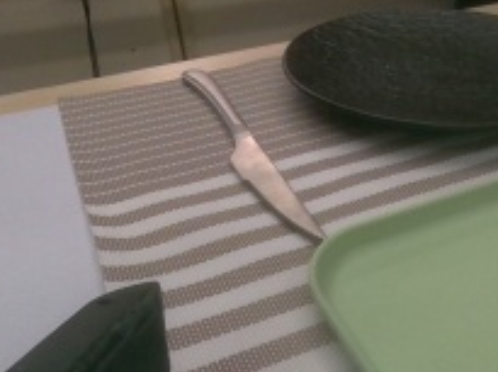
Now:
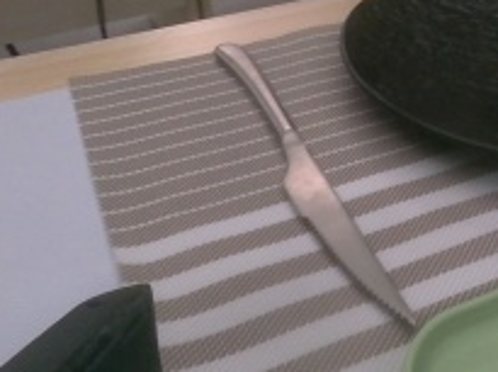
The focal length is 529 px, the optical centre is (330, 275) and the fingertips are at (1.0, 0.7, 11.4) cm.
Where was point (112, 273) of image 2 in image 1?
[85, 223]
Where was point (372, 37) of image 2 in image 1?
[312, 57]
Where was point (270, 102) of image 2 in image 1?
[224, 107]
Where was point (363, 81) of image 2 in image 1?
[300, 84]
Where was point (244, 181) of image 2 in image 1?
[198, 160]
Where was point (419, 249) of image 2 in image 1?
[339, 198]
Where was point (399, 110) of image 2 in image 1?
[329, 101]
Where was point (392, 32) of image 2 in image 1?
[329, 54]
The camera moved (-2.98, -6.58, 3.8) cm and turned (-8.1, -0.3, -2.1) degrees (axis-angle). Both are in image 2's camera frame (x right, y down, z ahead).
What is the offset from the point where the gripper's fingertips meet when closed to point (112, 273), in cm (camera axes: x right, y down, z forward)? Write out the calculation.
Same point in image 1: (85, 223)
Lens distortion: small
Corrected for the turn = (85, 223) rotated by (8.1, 0.3, 2.1) degrees = (86, 137)
Parallax in y = 137 - 273 = -136 px
Pixels from centre = 137 - 275 = -138 px
Depth = (focal length * move down - pixels from centre * move ahead) / parallax = (529 * (-6.58) - (-138) * 3.8) / (-136) = (-3480.82 - (-524.4)) / (-136) = -2956.42 / (-136) = 21.7 cm
Right of the camera = (x - centre x) * depth / focal length = (112 - 330) * 21.7 / 529 = -8.9 cm
Down from the camera = (y - centre y) * depth / focal length = (273 - 275) * 21.7 / 529 = -0.1 cm
From the fingertips = (right, down, depth) - fingertips = (-8.9, -0.1, 21.7) - (1.0, 0.7, 11.4) = (-9.9, -0.8, 10.3) cm
Would closing now pinch that exact spot? no
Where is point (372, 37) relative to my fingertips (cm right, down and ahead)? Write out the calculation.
Same point in image 1: (312, 57)
Lens distortion: small
Corrected for the turn = (312, 57) rotated by (8.1, 0.3, 2.1) degrees = (324, -37)
Parallax in y = -37 - 37 = -74 px
Pixels from centre = -37 - 275 = -312 px
Depth = (focal length * move down - pixels from centre * move ahead) / parallax = (529 * (-6.58) - (-312) * 3.8) / (-74) = (-3480.82 - (-1185.6)) / (-74) = -2295.22 / (-74) = 31.0 cm
Right of the camera = (x - centre x) * depth / focal length = (372 - 330) * 31.0 / 529 = 2.5 cm
Down from the camera = (y - centre y) * depth / focal length = (37 - 275) * 31.0 / 529 = -13.9 cm
From the fingertips = (right, down, depth) - fingertips = (2.5, -13.9, 31.0) - (1.0, 0.7, 11.4) = (1.5, -14.6, 19.6) cm
Would closing now pinch that exact spot? no
